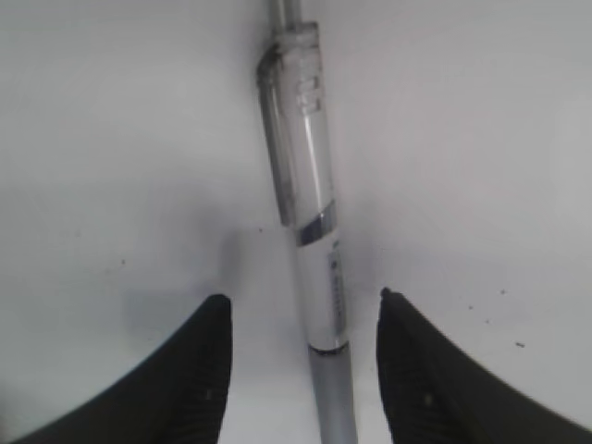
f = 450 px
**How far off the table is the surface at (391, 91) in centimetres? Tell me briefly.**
Its height is 0.0 centimeters.

